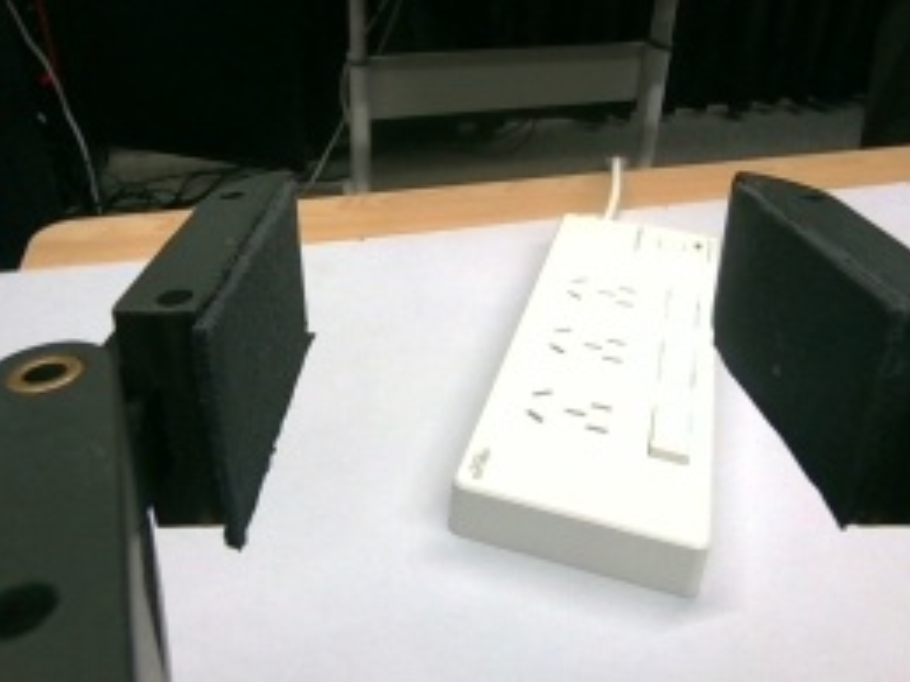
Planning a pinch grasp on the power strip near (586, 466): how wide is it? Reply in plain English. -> The power strip near (586, 466) is roughly 8.3 cm across.
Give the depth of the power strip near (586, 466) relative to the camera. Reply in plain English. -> From the lens, the power strip near (586, 466) is about 26.8 cm away.
